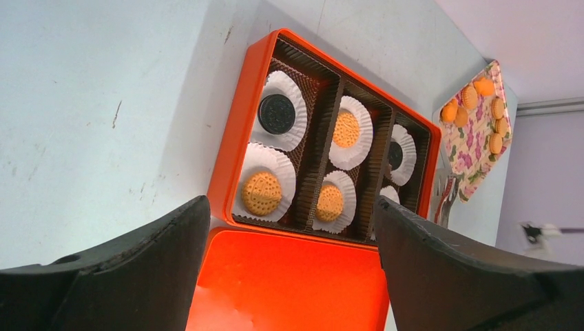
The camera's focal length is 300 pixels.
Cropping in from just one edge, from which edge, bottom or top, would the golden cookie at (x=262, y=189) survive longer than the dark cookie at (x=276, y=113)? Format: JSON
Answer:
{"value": "top"}
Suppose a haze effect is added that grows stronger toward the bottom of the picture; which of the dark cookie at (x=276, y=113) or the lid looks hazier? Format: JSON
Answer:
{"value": "the lid"}
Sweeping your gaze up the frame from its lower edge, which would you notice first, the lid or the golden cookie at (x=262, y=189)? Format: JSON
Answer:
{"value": "the lid"}
